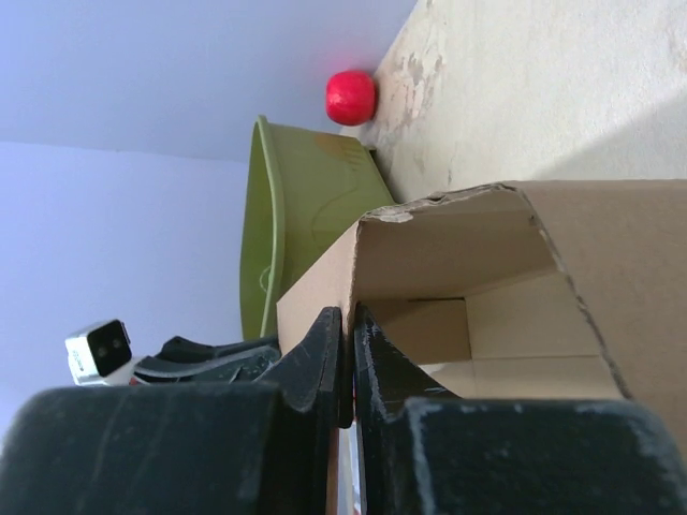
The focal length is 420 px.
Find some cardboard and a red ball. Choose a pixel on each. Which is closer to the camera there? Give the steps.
Cardboard: pixel (523, 290), depth ≈ 31.2 cm
Red ball: pixel (351, 93), depth ≈ 57.7 cm
Comparison: 31.2 < 57.7
Closer: cardboard
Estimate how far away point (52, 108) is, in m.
0.65
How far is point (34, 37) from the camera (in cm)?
50.9
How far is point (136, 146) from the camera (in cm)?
76.9
